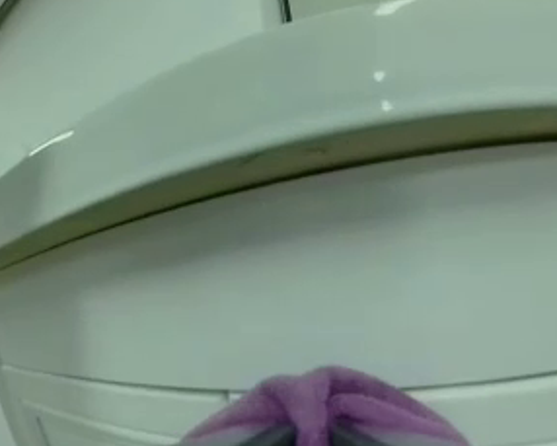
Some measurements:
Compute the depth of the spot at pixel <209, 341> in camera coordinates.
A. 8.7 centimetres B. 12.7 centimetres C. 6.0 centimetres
B
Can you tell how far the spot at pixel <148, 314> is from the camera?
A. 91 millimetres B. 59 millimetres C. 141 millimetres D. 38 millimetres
C
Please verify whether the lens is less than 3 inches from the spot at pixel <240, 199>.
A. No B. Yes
A
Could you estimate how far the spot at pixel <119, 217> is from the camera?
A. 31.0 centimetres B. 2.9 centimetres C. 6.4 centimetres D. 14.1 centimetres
D
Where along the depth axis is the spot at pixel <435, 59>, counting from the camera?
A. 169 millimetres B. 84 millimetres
B
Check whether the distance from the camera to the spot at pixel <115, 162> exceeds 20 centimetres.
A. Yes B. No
B
